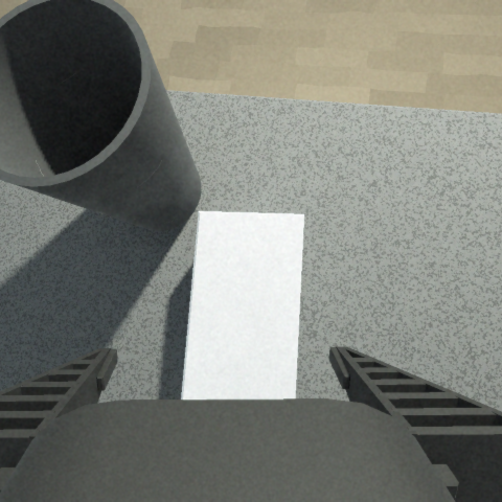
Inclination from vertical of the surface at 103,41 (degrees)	6 deg
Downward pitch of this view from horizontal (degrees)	78 deg
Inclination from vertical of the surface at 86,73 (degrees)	6 deg
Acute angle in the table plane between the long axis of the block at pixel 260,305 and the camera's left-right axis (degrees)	86 deg
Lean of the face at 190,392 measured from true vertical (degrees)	90 deg
